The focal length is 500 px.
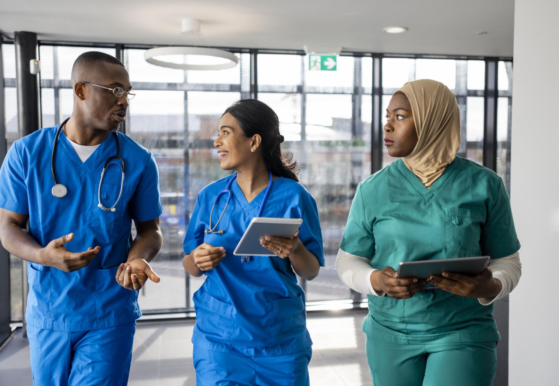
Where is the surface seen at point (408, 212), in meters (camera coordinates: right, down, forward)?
(0.41, 0.06, 1.57)

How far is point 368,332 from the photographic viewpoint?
1.64 m

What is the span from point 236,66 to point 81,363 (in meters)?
3.87

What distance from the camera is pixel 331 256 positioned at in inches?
217

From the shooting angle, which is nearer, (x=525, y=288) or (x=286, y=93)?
(x=525, y=288)

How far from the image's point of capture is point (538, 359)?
7.61 feet

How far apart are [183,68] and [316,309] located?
281cm

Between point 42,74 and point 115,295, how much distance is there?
3755 millimetres

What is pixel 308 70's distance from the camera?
5.22 meters

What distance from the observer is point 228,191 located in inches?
73.7

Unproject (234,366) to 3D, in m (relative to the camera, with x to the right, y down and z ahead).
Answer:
(-0.16, 0.59, 1.70)

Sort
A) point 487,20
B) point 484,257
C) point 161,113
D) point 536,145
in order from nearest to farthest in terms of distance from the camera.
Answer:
point 484,257 < point 536,145 < point 487,20 < point 161,113

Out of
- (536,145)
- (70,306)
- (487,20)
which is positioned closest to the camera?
(70,306)

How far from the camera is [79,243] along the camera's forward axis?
179cm

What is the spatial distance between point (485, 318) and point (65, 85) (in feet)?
14.8

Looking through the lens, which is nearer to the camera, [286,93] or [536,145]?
[536,145]

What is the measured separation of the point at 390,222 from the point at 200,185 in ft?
12.5

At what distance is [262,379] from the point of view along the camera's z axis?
1.70 metres

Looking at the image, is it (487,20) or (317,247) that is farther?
(487,20)

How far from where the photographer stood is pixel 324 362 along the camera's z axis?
3877mm

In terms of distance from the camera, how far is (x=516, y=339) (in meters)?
2.46

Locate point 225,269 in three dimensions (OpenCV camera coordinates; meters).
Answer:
(-0.19, 0.27, 1.77)

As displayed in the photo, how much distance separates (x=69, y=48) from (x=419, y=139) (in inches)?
167
